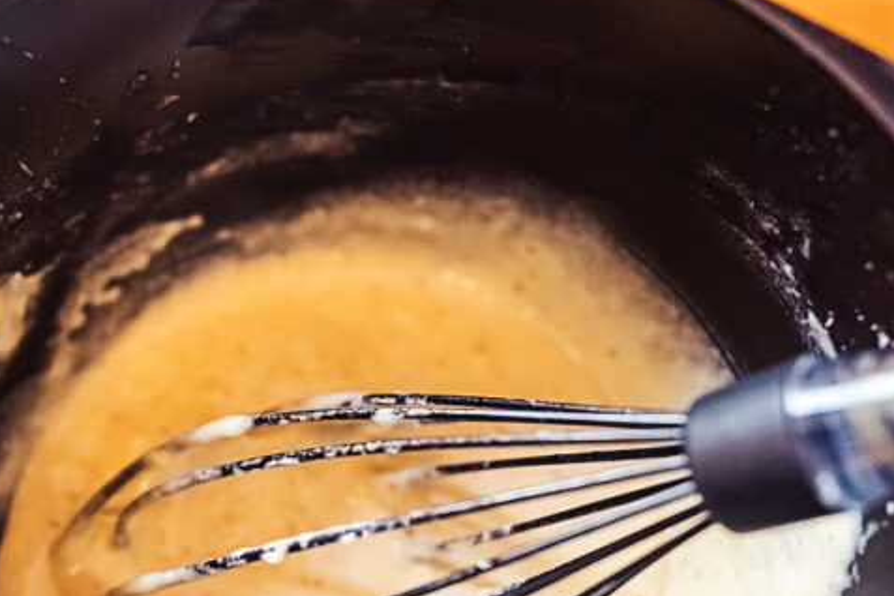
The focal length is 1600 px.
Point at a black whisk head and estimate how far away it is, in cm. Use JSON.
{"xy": [383, 548], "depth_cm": 28.5}
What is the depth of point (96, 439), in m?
0.293
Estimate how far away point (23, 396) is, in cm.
28.5
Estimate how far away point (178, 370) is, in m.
0.300
